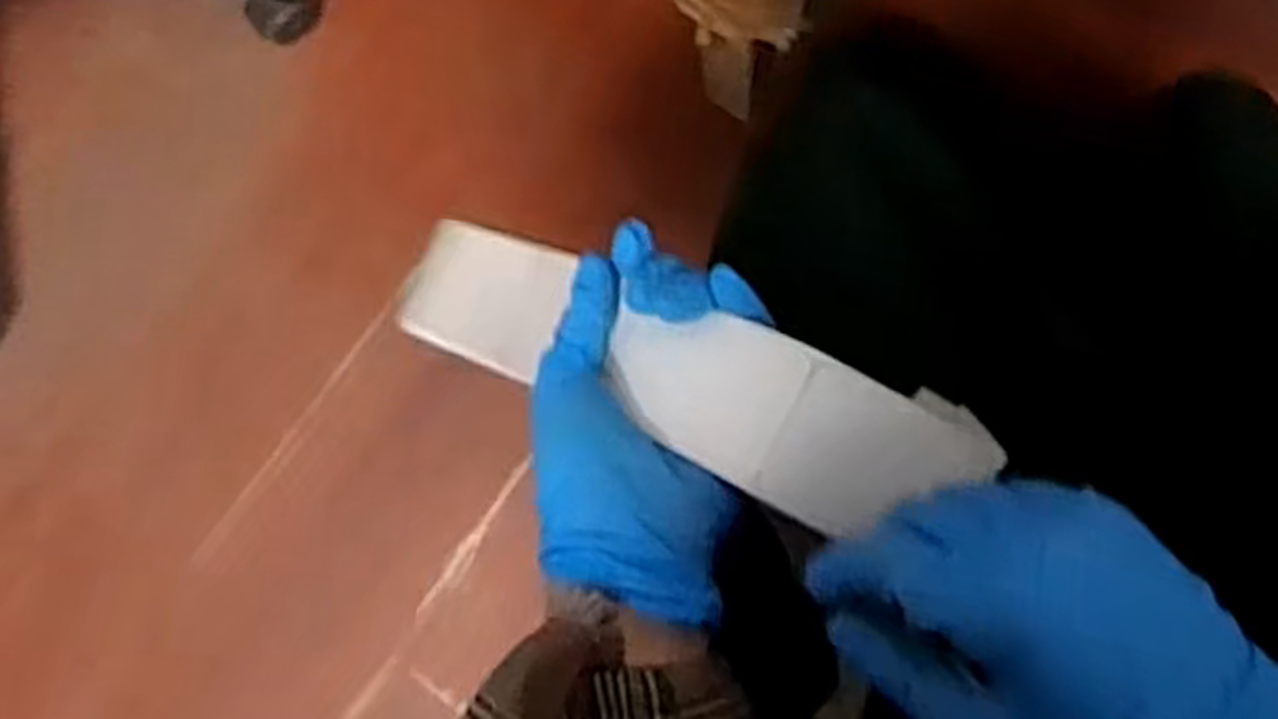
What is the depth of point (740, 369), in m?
0.487
